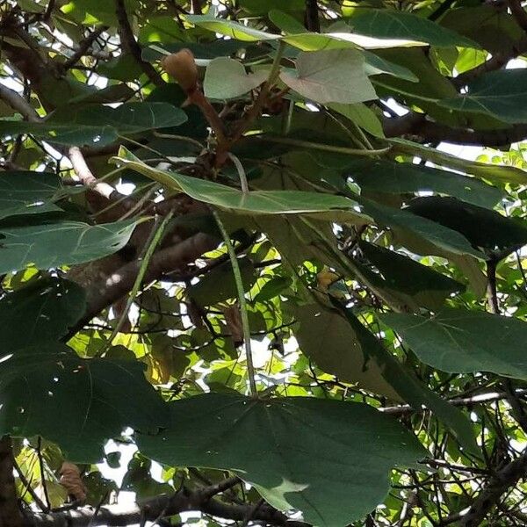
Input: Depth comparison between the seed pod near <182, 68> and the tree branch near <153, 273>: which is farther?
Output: the tree branch
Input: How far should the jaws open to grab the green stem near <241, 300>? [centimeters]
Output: 0.6 cm
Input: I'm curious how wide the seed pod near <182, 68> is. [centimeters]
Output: 2.1 cm
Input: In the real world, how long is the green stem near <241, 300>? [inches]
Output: 6.0 in
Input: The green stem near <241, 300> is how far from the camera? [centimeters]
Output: 97.5 cm
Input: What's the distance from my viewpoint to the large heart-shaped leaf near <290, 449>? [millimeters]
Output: 870 mm
